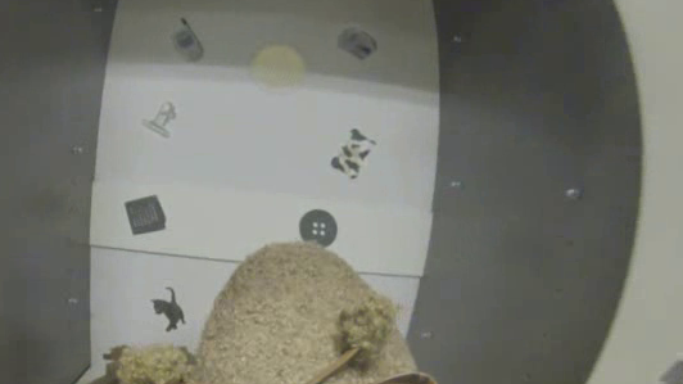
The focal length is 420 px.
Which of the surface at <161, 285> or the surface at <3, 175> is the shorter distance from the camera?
the surface at <3, 175>
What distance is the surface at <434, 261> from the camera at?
40.6 cm
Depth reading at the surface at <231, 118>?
39.8 cm
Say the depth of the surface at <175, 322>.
37.9 cm
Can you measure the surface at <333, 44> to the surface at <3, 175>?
34.3 cm
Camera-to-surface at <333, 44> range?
42.3 cm
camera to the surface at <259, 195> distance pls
40.0 cm
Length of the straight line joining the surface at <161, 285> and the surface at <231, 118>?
20.4 cm
